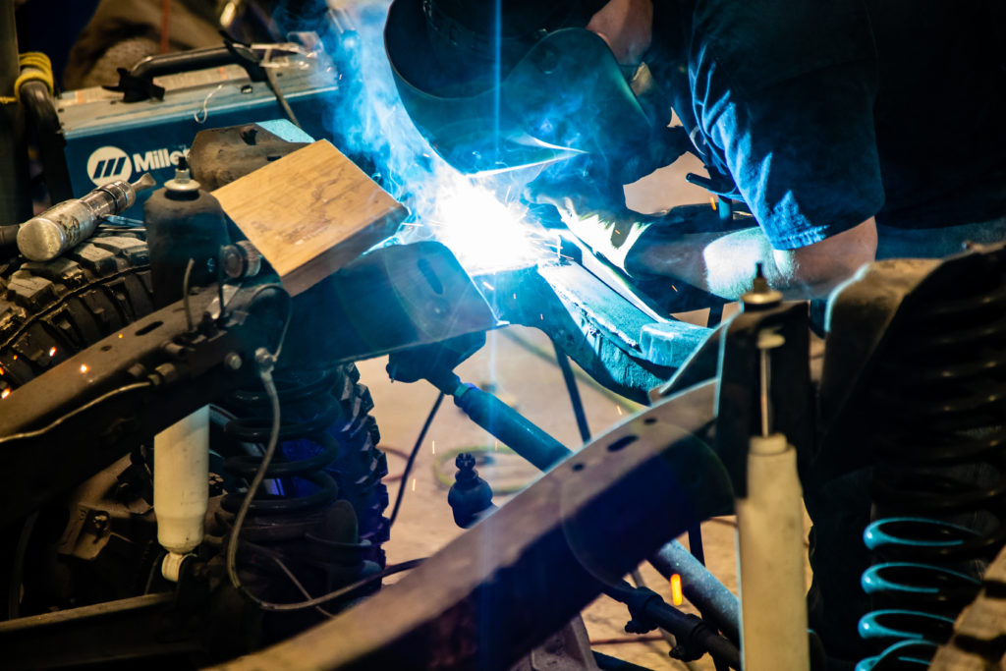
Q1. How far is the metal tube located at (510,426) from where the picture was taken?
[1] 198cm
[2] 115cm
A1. 1

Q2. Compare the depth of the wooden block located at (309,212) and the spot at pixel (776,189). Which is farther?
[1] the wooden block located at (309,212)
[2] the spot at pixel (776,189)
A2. 2

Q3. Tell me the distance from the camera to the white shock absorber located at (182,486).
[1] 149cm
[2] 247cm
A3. 1

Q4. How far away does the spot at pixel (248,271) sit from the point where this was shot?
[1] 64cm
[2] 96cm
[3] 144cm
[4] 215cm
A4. 3

